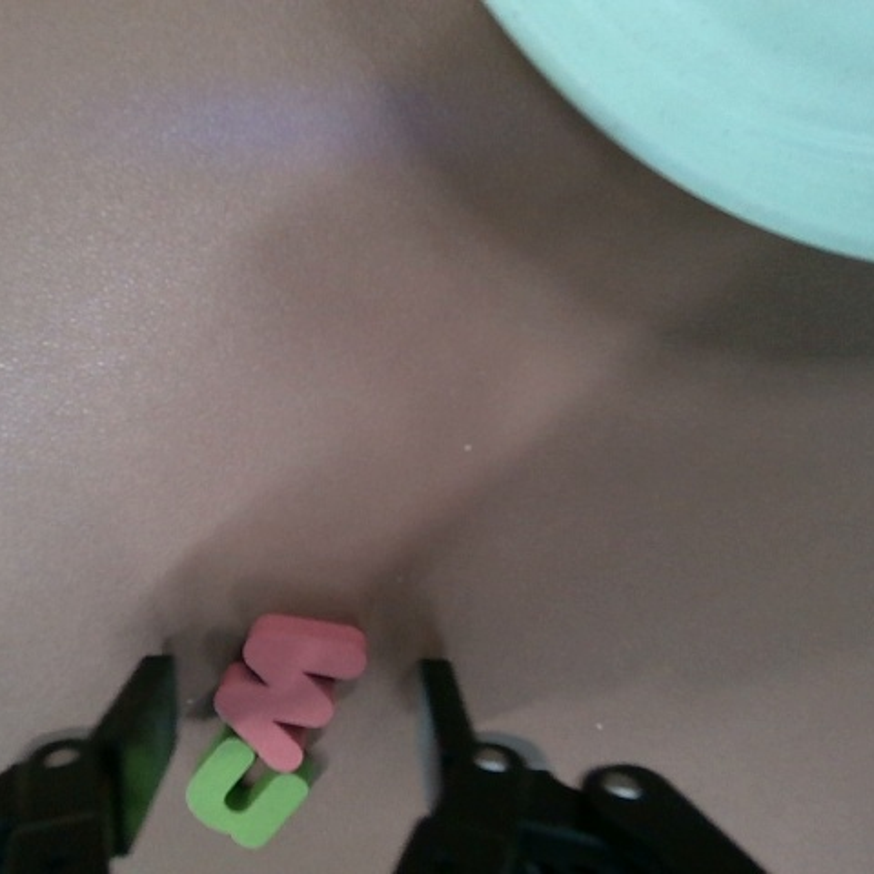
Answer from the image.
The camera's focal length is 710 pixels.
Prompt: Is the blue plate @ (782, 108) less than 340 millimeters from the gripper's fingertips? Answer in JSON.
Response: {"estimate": true}

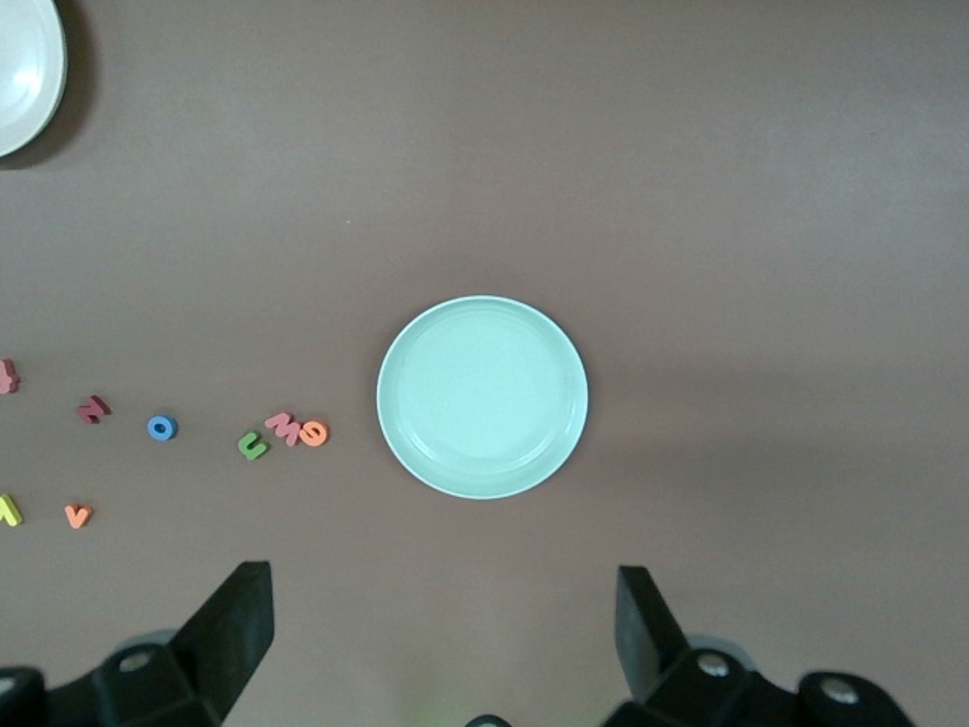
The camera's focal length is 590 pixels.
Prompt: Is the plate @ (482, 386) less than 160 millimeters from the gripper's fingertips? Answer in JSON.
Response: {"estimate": false}

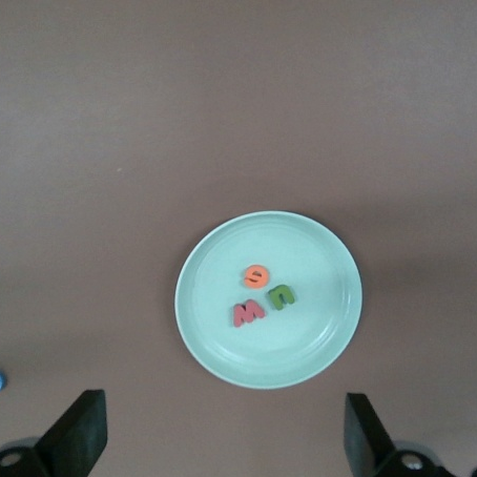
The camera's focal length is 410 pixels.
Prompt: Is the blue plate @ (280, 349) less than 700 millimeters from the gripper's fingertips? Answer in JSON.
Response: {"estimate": true}

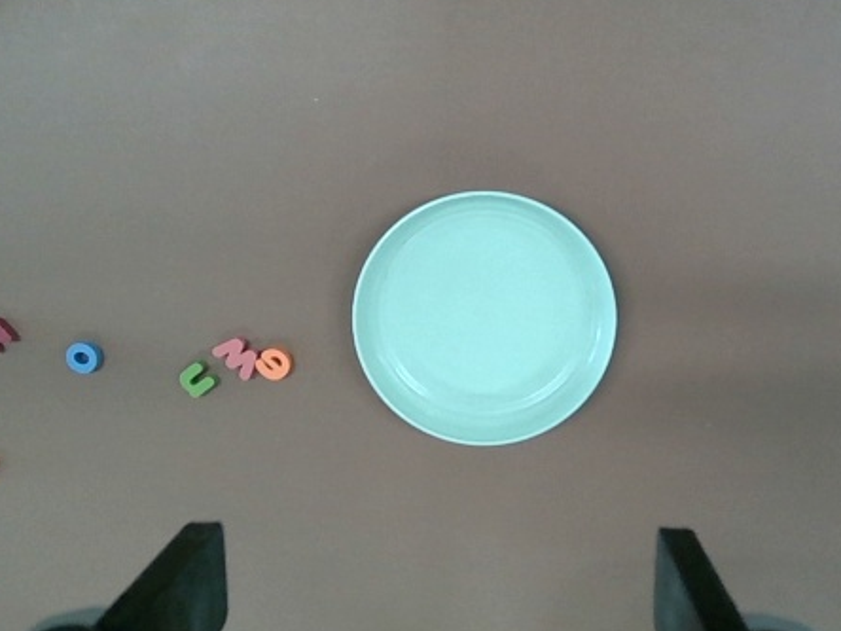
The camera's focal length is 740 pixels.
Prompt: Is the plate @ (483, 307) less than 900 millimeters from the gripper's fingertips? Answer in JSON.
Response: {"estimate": true}

